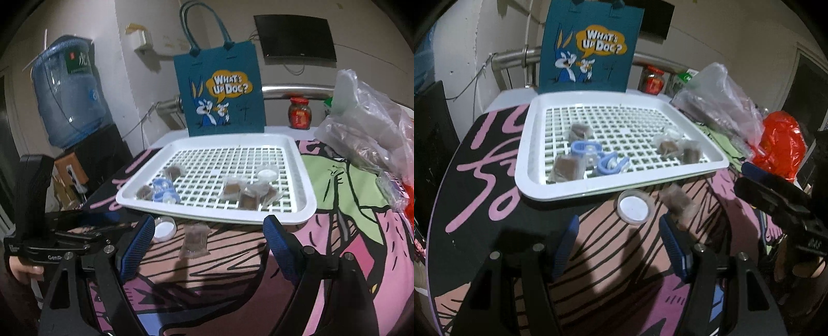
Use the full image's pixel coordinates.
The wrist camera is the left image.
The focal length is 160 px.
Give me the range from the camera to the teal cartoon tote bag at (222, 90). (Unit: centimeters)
From the lens, the teal cartoon tote bag at (222, 90) is about 44.2 cm away.
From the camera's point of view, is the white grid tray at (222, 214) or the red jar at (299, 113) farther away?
Comparing the white grid tray at (222, 214) and the red jar at (299, 113), the more distant object is the red jar.
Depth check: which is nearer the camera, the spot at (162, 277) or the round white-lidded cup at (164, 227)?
Measured from the camera, the closer of the spot at (162, 277) and the round white-lidded cup at (164, 227) is the spot at (162, 277).
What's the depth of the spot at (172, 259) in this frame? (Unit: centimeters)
The estimated depth of the spot at (172, 259) from the camera is 17.6 cm.
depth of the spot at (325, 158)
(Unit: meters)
The spot at (325, 158) has a depth from the camera of 0.284 m.
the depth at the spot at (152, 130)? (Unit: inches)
The depth of the spot at (152, 130) is 23.8 in.
